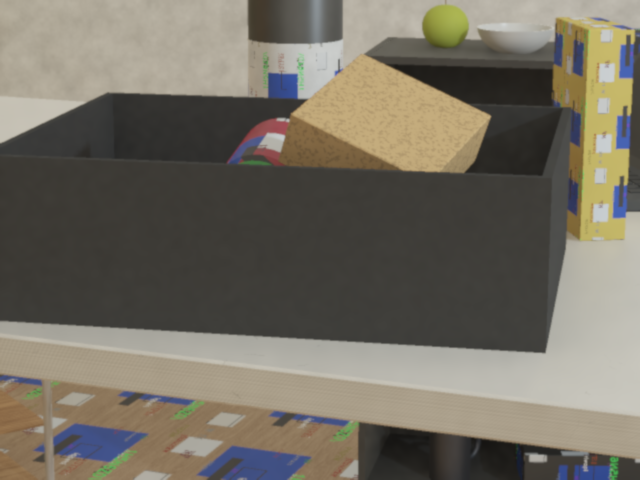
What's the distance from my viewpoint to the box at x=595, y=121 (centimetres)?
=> about 140.3 centimetres
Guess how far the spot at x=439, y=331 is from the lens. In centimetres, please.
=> about 112.7 centimetres
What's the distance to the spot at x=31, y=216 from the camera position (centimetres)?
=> about 116.4 centimetres
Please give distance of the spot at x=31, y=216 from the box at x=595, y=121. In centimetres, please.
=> about 50.3 centimetres
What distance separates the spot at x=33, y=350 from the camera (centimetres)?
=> about 114.9 centimetres
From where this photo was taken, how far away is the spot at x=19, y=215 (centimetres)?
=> about 116.5 centimetres
